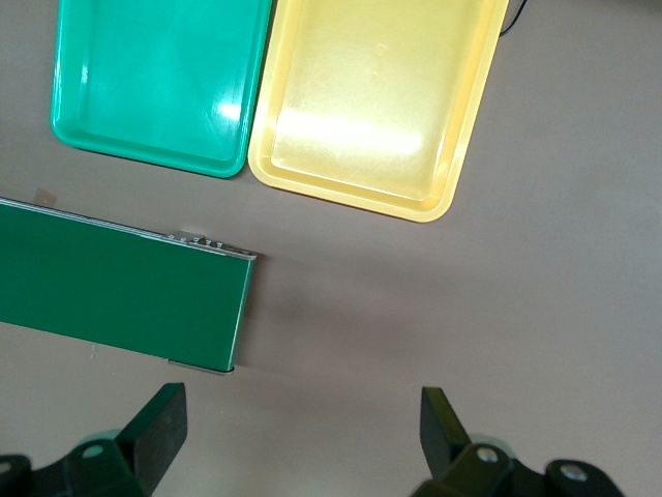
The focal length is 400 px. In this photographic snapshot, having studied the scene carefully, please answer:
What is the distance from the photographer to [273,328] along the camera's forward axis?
568mm

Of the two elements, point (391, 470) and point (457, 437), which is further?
point (391, 470)

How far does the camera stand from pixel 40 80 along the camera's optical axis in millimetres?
518

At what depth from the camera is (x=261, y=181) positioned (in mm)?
534

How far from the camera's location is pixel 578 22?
1.622 feet

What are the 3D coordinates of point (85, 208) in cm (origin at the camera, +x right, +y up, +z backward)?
(-34.1, 5.7, -54.5)

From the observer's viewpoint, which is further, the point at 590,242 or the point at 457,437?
the point at 590,242

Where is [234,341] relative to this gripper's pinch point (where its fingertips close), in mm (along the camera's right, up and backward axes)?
(-115, -55, -341)

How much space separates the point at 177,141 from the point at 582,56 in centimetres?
53.2

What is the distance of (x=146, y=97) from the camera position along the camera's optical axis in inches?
20.44

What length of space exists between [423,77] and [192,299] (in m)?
0.403

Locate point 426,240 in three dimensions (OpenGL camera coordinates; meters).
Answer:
(0.126, 0.013, -0.543)

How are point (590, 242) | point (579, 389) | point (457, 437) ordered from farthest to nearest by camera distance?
point (579, 389) > point (590, 242) > point (457, 437)

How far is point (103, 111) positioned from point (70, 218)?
0.499ft

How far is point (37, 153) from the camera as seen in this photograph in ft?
1.752

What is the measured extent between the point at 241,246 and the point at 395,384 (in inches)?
11.62

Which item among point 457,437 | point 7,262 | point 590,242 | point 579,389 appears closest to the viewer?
point 457,437

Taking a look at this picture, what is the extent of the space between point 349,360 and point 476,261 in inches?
8.90

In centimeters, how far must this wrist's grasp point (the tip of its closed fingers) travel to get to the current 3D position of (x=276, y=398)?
45.6

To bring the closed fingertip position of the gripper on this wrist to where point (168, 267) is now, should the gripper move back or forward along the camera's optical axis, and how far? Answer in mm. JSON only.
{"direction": "forward", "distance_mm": 321}

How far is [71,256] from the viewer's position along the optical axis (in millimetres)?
485

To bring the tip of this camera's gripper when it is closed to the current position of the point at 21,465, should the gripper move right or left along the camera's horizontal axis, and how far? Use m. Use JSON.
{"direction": "left", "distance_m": 0.069}

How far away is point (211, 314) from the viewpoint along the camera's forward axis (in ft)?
1.624

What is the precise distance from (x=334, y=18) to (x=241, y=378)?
503 millimetres

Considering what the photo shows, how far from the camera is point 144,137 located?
1.728 feet

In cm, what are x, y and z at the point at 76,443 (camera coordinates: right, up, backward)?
(-39.4, -29.5, -60.6)

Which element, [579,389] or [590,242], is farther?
[579,389]
